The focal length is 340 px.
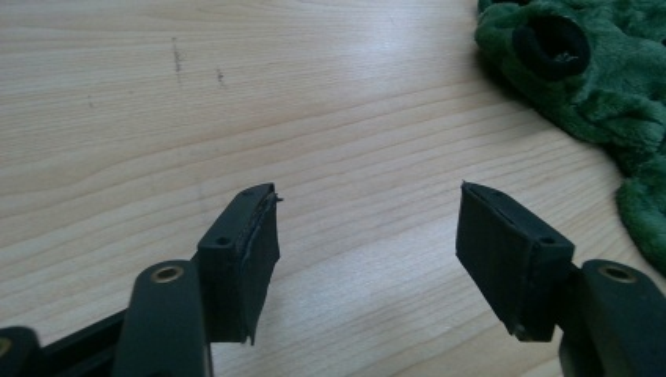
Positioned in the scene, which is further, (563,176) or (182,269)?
(563,176)

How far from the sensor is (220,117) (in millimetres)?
173

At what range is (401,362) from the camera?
125mm

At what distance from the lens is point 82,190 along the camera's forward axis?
5.70 inches

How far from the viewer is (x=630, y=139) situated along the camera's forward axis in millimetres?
176

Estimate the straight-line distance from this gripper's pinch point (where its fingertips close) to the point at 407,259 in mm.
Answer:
46

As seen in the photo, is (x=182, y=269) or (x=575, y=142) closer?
(x=182, y=269)

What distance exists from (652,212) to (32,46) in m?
0.33

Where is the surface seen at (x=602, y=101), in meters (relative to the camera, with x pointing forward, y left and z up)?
(0.184, -0.146, 0.048)

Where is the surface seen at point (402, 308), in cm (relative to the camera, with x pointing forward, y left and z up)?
(13.5, -2.8, -4.8)

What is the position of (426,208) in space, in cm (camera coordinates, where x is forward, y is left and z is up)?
(16.0, -4.4, -0.9)

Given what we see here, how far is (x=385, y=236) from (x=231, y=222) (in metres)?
0.09

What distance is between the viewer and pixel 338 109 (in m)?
0.18

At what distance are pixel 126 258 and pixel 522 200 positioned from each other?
0.18m

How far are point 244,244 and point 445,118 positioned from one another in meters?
0.15

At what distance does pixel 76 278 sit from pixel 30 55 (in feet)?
0.44

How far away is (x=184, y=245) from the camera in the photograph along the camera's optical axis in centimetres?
13.8

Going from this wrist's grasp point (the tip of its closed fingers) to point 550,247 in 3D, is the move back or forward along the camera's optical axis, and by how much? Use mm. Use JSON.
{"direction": "back", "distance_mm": 45}

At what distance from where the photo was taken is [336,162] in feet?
0.55

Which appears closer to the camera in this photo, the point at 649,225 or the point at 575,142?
the point at 649,225

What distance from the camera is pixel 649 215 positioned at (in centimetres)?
16.2

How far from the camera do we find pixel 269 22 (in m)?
0.22

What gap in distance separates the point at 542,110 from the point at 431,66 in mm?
71

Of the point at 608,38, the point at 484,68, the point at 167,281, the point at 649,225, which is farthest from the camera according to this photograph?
the point at 484,68

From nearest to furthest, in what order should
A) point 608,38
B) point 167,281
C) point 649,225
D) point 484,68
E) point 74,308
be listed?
1. point 167,281
2. point 74,308
3. point 649,225
4. point 608,38
5. point 484,68

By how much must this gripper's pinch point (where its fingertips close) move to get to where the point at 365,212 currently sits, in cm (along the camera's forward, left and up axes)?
(4.1, -0.5, -0.3)

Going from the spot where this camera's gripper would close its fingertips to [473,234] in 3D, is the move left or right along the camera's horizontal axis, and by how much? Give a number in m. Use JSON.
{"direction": "right", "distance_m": 0.029}
